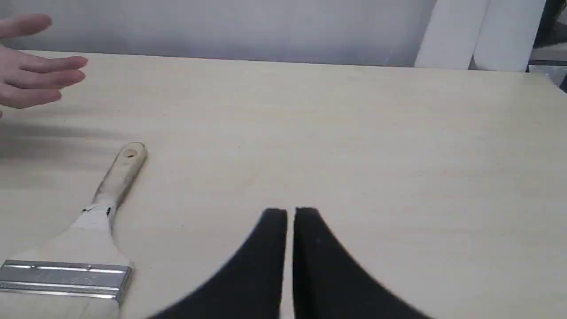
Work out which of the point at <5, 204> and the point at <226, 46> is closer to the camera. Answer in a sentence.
The point at <5, 204> is nearer.
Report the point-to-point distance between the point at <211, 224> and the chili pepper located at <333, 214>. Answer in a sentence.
The camera can't see the chili pepper from here.
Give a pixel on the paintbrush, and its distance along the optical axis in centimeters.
<66, 276>, 29.7 cm
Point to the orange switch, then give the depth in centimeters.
I don't see the orange switch anywhere in the frame.
